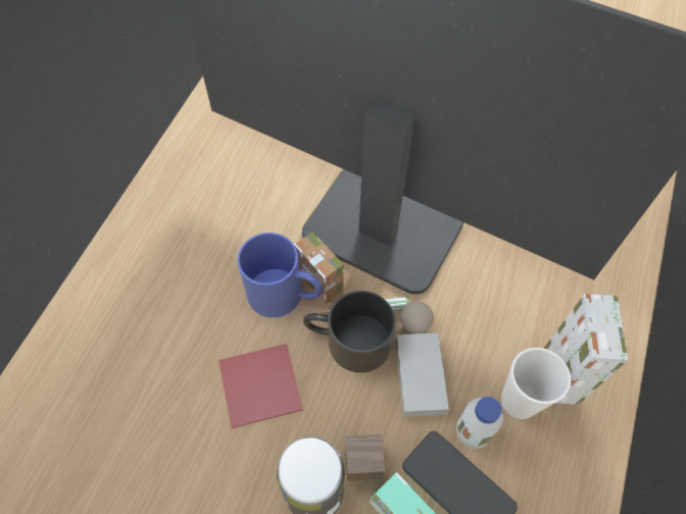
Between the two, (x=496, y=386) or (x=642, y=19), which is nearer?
(x=642, y=19)

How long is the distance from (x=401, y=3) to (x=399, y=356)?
1.506 feet

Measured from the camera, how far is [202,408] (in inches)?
34.39

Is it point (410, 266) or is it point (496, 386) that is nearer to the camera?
point (496, 386)

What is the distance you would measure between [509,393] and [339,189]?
0.423m

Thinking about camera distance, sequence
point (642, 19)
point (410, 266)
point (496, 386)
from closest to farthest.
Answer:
1. point (642, 19)
2. point (496, 386)
3. point (410, 266)

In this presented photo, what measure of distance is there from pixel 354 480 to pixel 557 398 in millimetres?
276

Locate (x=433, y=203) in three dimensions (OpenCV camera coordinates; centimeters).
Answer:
(12.5, -7.4, 89.3)

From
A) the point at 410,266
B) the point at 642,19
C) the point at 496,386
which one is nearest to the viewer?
the point at 642,19

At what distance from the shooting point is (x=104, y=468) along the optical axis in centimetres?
83.2

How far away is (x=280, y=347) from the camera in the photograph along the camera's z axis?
915 mm

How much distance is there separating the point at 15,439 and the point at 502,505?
2.120 feet

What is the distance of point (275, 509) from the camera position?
2.658ft

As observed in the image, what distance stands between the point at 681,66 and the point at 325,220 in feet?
1.862

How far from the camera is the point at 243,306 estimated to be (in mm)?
951

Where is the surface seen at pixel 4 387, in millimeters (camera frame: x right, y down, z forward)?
(-476, 183, 886)

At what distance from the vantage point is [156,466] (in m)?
0.835

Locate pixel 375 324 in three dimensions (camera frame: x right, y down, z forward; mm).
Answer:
(47, 99, 933)

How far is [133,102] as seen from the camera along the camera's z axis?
2.412m

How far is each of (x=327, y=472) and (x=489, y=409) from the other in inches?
8.36

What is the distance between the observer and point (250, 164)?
1082mm

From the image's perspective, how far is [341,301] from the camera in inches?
34.55

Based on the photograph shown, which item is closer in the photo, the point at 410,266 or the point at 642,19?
the point at 642,19
